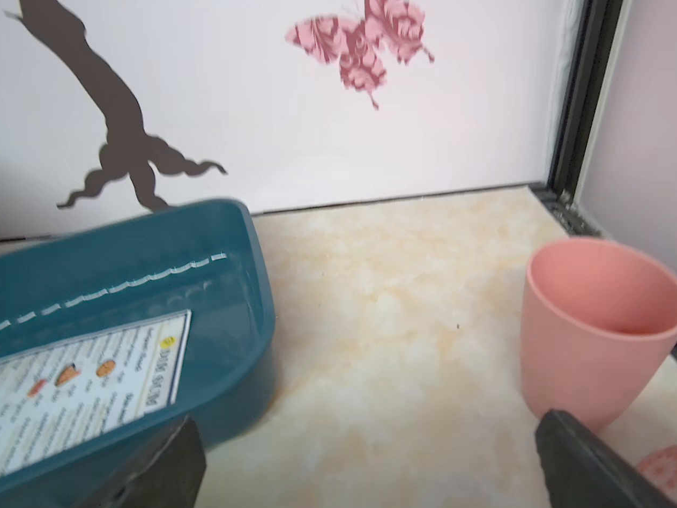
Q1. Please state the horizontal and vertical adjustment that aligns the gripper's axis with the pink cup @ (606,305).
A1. The gripper should go 6.0 in to the right and 2.3 in down.

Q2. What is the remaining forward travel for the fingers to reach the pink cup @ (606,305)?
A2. About 5.1 in.

